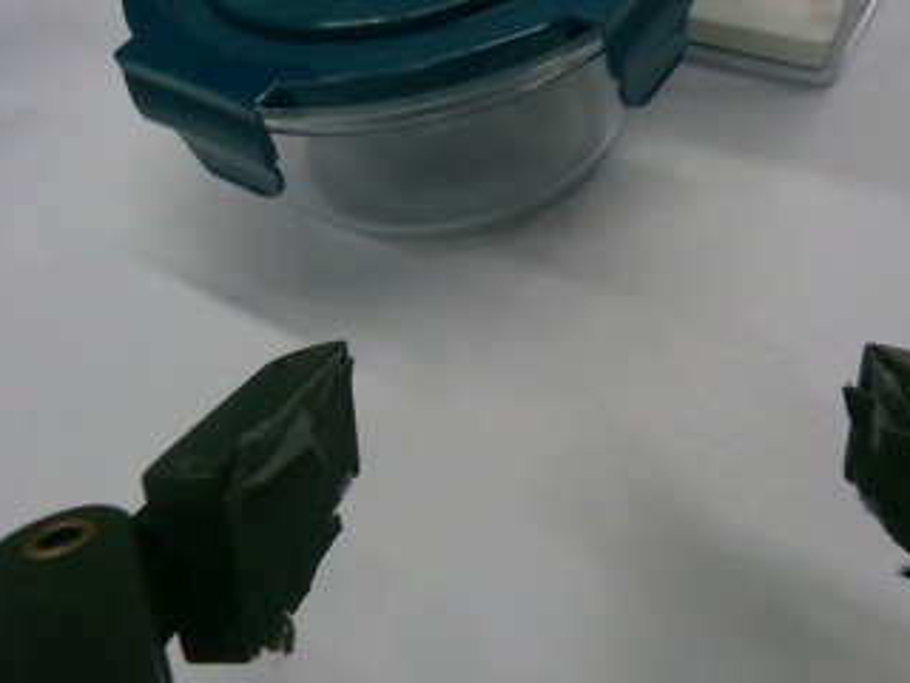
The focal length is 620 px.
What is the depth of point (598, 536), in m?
0.14
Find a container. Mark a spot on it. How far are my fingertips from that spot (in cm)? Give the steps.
Where the fingertips would meet: pixel (596, 388), depth ~ 11.2 cm
Container: pixel (425, 109), depth ~ 13.4 cm
Ahead = object depth - fingertip depth = 13.4 - 11.2 = 2.2 cm
Right of the fingertips ~ -3.5 cm
Down from the fingertips ~ -5.9 cm
Straight-line distance = sqrt(ahead**2 + right**2 + down**2) = sqrt(2.2**2 + (-3.5)**2 + (-5.9)**2) = 7.2 cm
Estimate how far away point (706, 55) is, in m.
0.22
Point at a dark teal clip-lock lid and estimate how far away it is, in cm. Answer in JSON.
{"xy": [223, 58], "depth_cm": 13.9}
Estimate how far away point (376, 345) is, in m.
0.17
